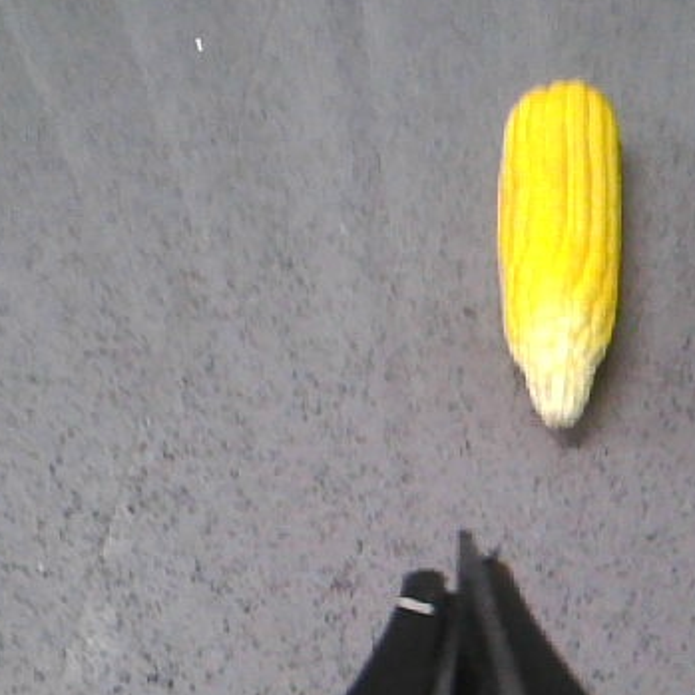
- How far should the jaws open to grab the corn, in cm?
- about 5 cm
